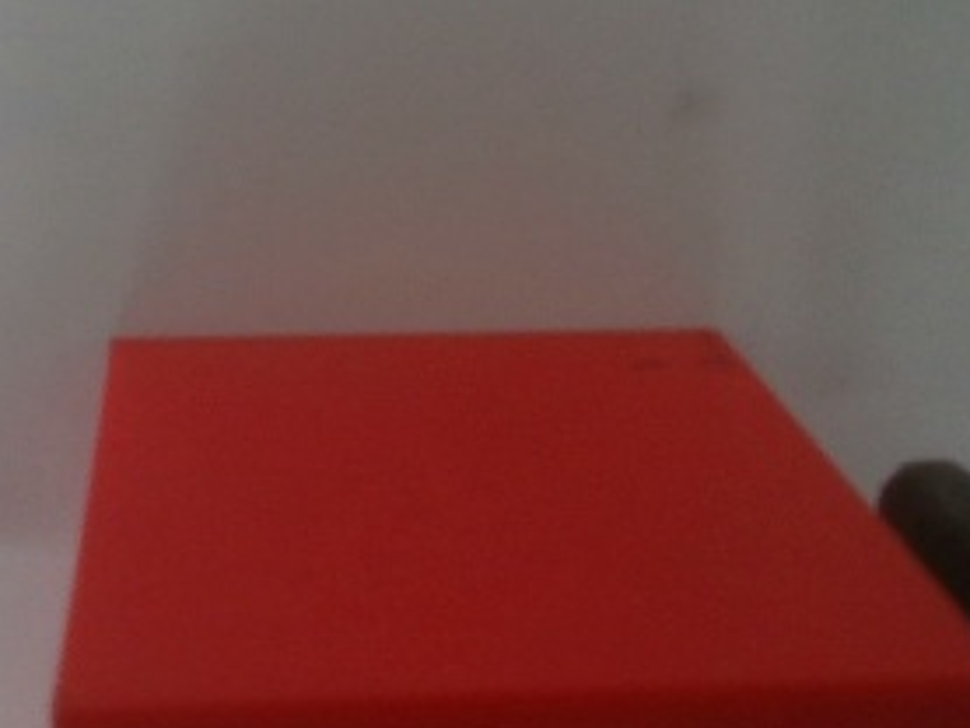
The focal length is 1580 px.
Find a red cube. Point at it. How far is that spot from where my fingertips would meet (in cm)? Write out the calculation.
Where the fingertips would meet: at (431, 591), depth ≈ 11.9 cm
Red cube: at (513, 572), depth ≈ 9.7 cm
Ahead = object depth − fingertip depth = 9.7 − 11.9 = -2.2 cm
Right of the fingertips ≈ 0.4 cm
Down from the fingertips ≈ -0.7 cm
Distance = √(ahead² + right² + down²) = √((-2.2)² + 0.4² + (-0.7)²) = 2.3 cm
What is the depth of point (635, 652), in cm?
8.9
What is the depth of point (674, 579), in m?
0.097
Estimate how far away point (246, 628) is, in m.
0.089
